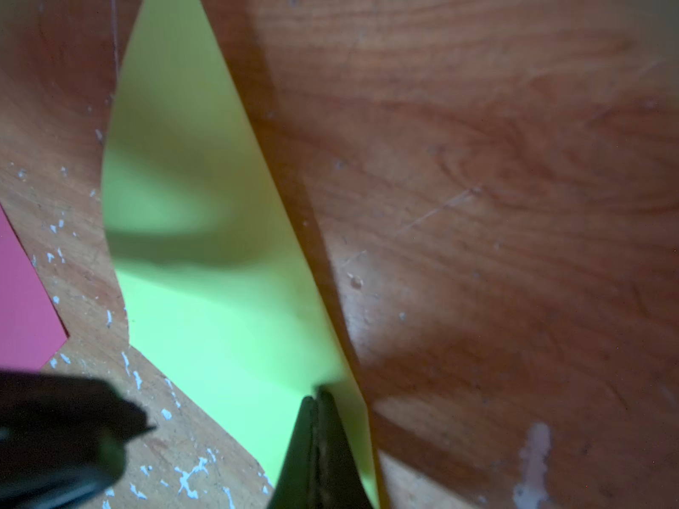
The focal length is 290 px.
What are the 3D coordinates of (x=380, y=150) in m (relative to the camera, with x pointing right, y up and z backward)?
(0.010, 0.026, -0.076)

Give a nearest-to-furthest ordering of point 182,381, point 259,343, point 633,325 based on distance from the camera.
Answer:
1. point 633,325
2. point 259,343
3. point 182,381

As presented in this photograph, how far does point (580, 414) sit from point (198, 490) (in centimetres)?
15.7

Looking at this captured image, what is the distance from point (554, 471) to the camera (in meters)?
0.078

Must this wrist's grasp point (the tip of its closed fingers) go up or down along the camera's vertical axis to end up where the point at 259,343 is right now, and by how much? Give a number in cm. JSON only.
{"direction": "up", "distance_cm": 1.9}

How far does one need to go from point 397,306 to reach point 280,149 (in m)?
0.056

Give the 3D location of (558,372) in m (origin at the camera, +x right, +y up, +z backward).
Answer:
(0.052, -0.026, -0.073)

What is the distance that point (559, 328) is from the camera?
71mm

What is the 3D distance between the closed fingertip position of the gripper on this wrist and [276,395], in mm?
18

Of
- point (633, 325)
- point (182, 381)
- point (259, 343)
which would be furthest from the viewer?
point (182, 381)

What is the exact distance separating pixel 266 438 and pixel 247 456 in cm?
1.7

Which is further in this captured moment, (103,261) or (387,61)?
(103,261)

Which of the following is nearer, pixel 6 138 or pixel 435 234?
pixel 435 234

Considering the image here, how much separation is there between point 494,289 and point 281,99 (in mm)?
76

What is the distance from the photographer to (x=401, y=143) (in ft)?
0.244

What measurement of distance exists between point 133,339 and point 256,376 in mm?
71

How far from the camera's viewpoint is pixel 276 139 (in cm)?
8.6

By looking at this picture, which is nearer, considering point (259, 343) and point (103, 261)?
point (259, 343)

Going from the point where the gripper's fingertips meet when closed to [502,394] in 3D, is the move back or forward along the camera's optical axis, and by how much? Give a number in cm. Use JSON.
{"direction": "back", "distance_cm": 1.7}

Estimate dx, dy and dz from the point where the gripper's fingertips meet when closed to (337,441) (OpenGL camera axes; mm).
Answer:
(6, 5, 22)

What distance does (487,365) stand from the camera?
7.8cm

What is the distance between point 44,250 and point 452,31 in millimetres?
205

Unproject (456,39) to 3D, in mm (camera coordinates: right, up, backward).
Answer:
(26, 46, -66)

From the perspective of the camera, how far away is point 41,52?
4.49 inches

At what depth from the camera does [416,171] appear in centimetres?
7.5

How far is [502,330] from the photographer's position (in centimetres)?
7.5

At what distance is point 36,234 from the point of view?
0.142 metres
